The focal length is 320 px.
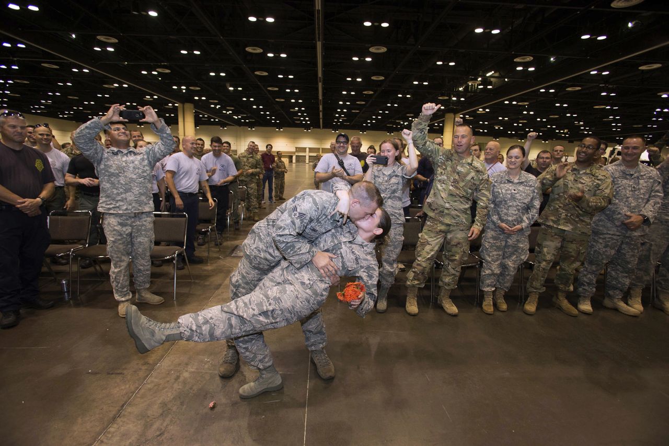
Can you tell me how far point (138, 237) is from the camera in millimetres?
3219

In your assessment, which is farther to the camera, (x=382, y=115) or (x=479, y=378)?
(x=382, y=115)

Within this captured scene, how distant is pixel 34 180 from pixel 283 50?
879 centimetres

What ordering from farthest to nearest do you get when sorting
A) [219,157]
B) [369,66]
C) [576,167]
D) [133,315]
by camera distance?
[369,66] > [219,157] > [576,167] > [133,315]

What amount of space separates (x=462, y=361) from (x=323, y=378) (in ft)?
3.99

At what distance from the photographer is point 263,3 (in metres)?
7.59

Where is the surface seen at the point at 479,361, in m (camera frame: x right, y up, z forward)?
(1.25, -1.19, 2.77)

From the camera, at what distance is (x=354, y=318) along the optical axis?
3467mm

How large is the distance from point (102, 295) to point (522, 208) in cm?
485

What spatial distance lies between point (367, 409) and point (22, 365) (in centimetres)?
258

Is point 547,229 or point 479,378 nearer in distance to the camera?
point 479,378

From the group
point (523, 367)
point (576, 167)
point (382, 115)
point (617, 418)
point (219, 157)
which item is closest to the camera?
point (617, 418)

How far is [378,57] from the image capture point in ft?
36.8

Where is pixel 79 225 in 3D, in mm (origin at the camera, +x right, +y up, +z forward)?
(-2994, -25, 3785)

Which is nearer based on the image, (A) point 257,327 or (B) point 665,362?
(A) point 257,327

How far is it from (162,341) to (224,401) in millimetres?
731

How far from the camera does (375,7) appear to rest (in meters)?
7.47

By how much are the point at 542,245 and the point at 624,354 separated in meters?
1.26

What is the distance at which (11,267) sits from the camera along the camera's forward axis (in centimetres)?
296

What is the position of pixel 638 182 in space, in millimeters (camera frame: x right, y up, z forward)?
(3470, 465, 3678)

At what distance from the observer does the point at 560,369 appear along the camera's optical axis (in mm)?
2697

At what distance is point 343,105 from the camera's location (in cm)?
2034

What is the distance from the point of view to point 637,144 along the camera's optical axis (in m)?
3.61
